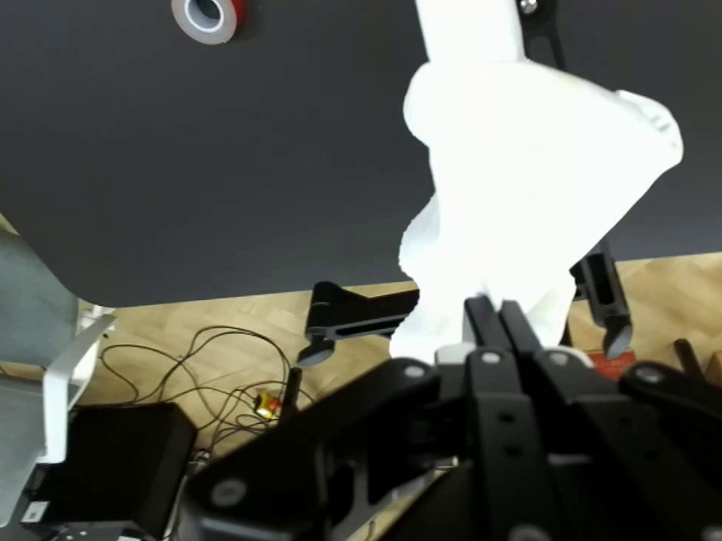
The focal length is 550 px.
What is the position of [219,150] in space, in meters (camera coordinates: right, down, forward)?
(-0.142, -0.122, 0.572)

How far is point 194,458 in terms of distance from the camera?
96.06 inches

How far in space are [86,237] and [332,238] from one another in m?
0.294

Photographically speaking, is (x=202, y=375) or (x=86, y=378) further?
(x=202, y=375)

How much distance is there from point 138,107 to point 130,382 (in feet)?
6.370

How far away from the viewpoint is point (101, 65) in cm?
52.0

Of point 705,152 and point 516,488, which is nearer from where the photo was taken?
point 516,488

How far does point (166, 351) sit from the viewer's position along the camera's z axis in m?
2.097

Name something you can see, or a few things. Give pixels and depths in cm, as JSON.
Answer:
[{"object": "white cloth", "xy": [513, 173], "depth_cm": 18.1}]

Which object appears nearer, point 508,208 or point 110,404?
point 508,208

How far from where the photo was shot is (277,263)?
2.229 feet

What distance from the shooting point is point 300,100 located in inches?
20.60

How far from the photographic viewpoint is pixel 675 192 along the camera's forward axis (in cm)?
55.3

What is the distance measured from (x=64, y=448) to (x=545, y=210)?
4.423 feet

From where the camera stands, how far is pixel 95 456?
2.179m

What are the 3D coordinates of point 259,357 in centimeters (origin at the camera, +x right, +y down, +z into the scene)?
(-37.5, 32.3, 207.4)

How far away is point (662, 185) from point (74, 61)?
1.898 ft

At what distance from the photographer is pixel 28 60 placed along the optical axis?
1.719 feet
